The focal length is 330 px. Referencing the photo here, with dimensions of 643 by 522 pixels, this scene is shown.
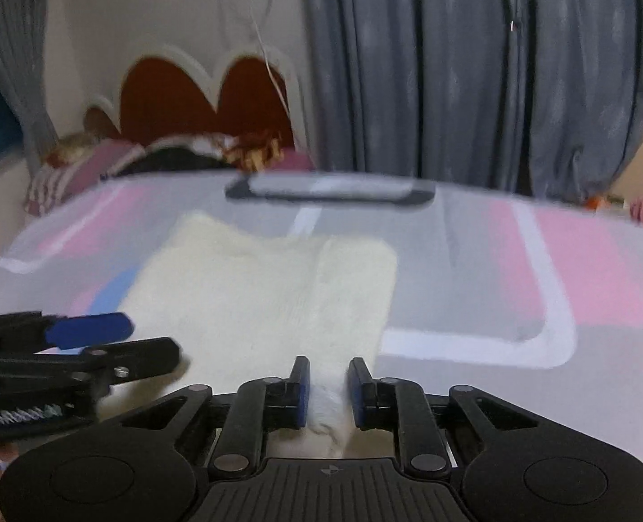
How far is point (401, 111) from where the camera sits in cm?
101.7

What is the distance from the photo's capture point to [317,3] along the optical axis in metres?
0.869

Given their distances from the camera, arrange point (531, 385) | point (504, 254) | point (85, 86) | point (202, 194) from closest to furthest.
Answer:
point (531, 385) < point (504, 254) < point (202, 194) < point (85, 86)

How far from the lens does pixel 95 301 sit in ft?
0.880

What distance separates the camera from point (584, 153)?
2.658 feet

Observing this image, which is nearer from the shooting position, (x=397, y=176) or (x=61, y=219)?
(x=61, y=219)

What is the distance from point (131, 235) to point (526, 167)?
1.162 metres

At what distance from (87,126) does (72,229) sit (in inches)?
63.15

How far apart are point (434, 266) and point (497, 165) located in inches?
40.63

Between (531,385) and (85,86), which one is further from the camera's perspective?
(85,86)

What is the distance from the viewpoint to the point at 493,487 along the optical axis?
0.043 metres

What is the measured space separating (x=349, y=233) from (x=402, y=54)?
2.980 ft

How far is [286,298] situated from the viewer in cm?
19.7

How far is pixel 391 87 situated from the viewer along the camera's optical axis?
3.200 ft

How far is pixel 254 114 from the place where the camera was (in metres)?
1.206

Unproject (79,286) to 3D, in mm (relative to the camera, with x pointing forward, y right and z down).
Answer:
(289, -258, 22)

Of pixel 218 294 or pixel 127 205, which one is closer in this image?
pixel 218 294

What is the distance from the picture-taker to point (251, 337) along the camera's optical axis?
0.177 metres

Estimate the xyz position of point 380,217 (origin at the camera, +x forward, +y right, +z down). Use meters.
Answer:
(0.311, 0.055, -0.041)

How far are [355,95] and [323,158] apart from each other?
29.2 cm

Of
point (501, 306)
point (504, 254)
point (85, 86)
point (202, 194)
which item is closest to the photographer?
point (501, 306)

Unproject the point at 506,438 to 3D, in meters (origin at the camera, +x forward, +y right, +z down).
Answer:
(0.057, 0.040, 0.038)

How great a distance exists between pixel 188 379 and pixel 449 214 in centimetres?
26.7
